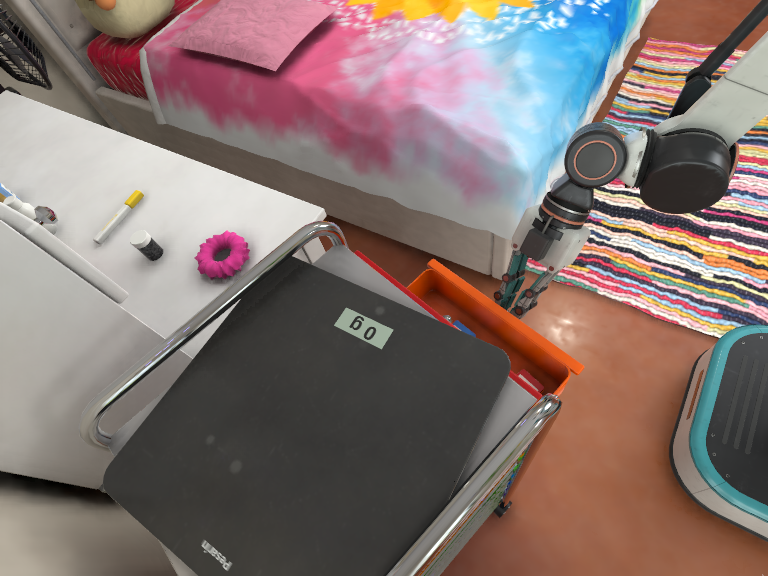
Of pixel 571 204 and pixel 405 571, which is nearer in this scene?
pixel 405 571

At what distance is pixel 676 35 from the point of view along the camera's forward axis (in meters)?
2.026

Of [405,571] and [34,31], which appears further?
[34,31]

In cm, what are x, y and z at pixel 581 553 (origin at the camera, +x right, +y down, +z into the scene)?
(48.5, 65.3, 110.7)

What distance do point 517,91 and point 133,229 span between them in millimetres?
1017

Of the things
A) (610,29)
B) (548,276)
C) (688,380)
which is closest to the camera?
(548,276)

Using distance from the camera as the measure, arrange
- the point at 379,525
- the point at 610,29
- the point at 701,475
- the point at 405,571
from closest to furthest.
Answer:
the point at 405,571 → the point at 379,525 → the point at 701,475 → the point at 610,29

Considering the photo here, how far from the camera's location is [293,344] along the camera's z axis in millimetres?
473

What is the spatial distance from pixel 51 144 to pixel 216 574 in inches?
44.51

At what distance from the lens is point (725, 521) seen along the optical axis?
3.577 ft

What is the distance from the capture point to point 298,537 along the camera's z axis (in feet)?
1.238

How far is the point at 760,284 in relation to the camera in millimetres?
1369

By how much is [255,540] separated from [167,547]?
0.081 meters

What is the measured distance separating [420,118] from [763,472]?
3.737 ft

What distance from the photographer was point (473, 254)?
1461mm

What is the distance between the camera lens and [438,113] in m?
1.192

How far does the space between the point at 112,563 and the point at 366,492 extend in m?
0.338

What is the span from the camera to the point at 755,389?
1.046 m

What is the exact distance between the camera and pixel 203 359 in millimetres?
482

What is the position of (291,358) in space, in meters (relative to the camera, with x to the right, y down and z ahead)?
(-0.096, 0.073, 0.465)

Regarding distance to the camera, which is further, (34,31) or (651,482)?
(34,31)

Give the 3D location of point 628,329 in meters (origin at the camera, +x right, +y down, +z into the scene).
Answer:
(0.746, 0.127, 1.373)

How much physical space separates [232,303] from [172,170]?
0.607 m
